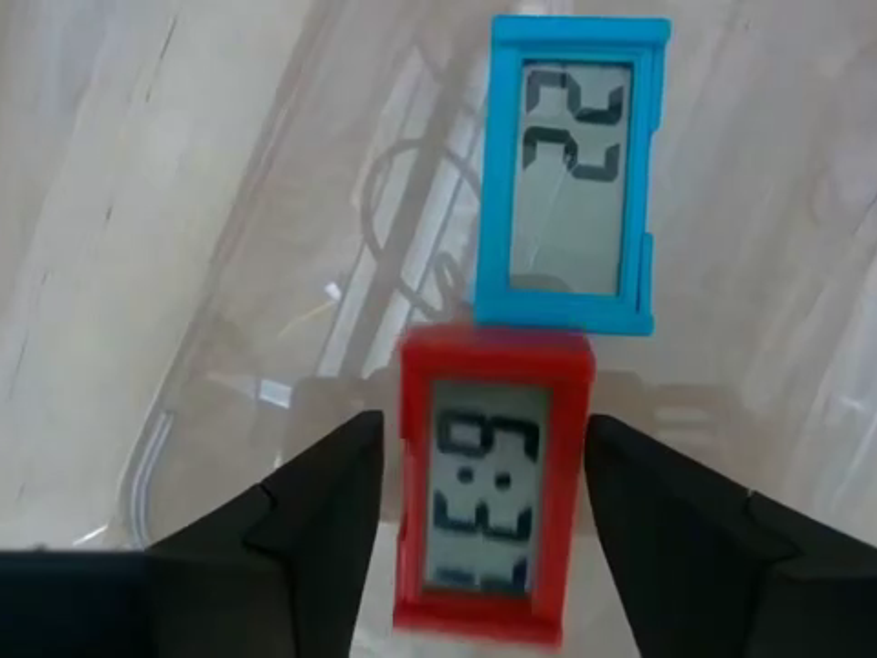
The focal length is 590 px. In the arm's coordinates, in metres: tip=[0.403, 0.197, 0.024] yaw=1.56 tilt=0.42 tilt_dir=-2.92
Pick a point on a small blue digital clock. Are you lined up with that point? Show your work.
Small blue digital clock: at (572, 174)
Where the gripper would land: (482, 436)
Offset right in the picture ≈ 0.019 m
Offset up in the picture ≈ 0.052 m
Picture right, in the arm's axes = (cos(yaw), sin(yaw)) = (cos(1.56), sin(1.56)) = (0.011, 1.000)
Picture up, in the arm's axes = (-sin(yaw), cos(yaw)) = (-1.000, 0.011)
Move = offset right × picture right + offset up × picture up = 0.019 × (0.011, 1.000) + 0.052 × (-1.000, 0.011) = (-0.052, 0.020) m
Goal = tip + move = (0.403, 0.197) + (-0.052, 0.020) = (0.351, 0.217) m
Distance to move = √((-0.052)² + 0.020²) = 0.056 m
Lined up (within 0.02 m)? 0.056 ≥ 0.02, so no
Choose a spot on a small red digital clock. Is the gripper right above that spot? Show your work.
Small red digital clock: at (494, 483)
Where the gripper would land: (482, 436)
Offset right in the picture ≈ 0.003 m
Offset up in the picture ≈ -0.009 m
Picture right, in the arm's axes = (cos(yaw), sin(yaw)) = (cos(1.56), sin(1.56)) = (0.011, 1.000)
Picture up, in the arm's axes = (-sin(yaw), cos(yaw)) = (-1.000, 0.011)
Move = offset right × picture right + offset up × picture up = 0.003 × (0.011, 1.000) + (-0.009) × (-1.000, 0.011) = (0.009, 0.003) m
Goal = tip + move = (0.403, 0.197) + (0.009, 0.003) = (0.412, 0.200) m
Distance to move = √(0.009² + 0.003²) = 0.009 m
Lined up (within 0.02 m)? 0.009 < 0.02, so yes
